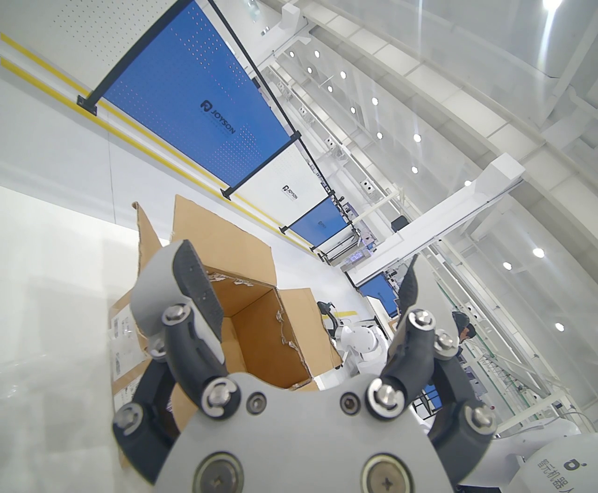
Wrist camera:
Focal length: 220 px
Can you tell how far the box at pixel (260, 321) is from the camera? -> 0.57 m
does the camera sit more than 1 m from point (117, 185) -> Yep
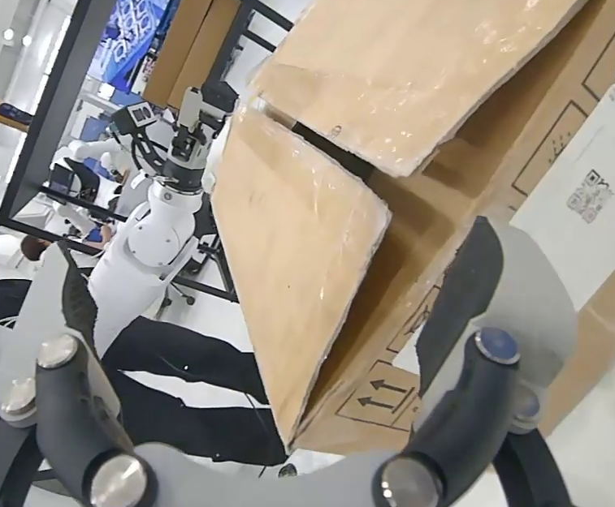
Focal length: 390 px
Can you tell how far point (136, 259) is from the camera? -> 0.57 m
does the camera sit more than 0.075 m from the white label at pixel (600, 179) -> Yep
